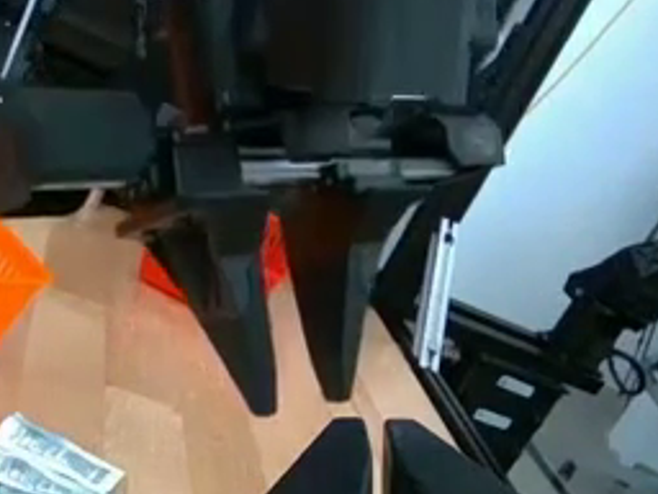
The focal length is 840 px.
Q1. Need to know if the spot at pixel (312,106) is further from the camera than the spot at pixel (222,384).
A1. nope

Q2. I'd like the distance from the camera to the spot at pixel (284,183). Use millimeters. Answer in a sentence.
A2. The scene depth at the spot at pixel (284,183) is 276 mm.

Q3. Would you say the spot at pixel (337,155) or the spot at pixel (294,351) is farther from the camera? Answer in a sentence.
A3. From the camera's viewpoint, the farther of the spot at pixel (337,155) and the spot at pixel (294,351) is the spot at pixel (294,351).

